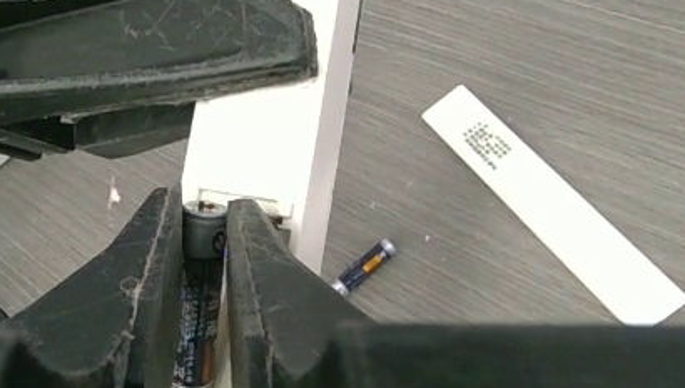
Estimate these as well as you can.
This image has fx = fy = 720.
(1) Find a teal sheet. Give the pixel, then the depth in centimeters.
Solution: not in this picture
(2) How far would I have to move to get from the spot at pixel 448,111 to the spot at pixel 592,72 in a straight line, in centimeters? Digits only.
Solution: 7.5
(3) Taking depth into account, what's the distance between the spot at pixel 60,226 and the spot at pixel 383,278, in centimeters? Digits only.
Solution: 21.2
